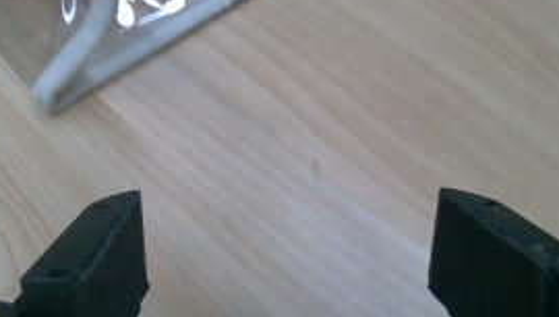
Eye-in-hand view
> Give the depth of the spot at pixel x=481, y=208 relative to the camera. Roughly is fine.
Around 87 millimetres.
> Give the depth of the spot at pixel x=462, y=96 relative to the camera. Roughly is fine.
Around 203 millimetres.
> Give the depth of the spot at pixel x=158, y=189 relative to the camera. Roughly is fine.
Around 153 millimetres.
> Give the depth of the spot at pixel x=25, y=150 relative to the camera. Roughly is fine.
Around 151 millimetres.
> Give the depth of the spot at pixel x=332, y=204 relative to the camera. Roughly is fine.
Around 163 millimetres.
